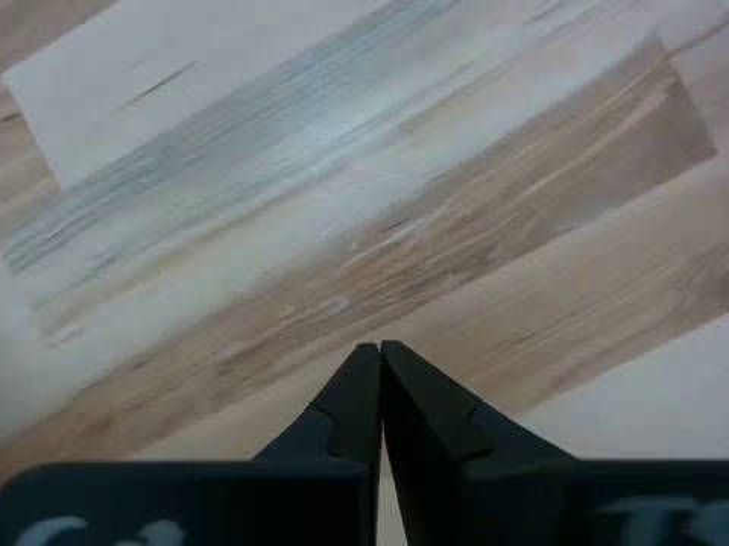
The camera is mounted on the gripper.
Between point (518,123) and point (483,439), which is further from where the shot was taken? Reply in plain English.
=> Ranking point (483,439) and point (518,123) by depth, the farther comes out as point (518,123).
What's the distance to point (350,96) from the camera position? Roughly is fine. Reply in plain English.
=> Point (350,96) appears at a camera distance of 15 cm.
Between point (669,84) and point (356,387), which is further from where the shot was taken? Reply in plain English.
=> As for point (356,387) and point (669,84), the farther away is point (669,84).
Camera distance of point (661,361)? Roughly is fine. Reply in plain English.
=> The depth of point (661,361) is 16 cm.
What's the camera's distance to point (559,213)? Roughly is fine. Reply in plain English.
=> In camera coordinates, point (559,213) has a depth of 15 cm.
Length of the straight line joining point (350,96) and point (669,84)? Roughly is fine. Reply in plain English.
=> As the crow flies, point (350,96) to point (669,84) is 9 cm.
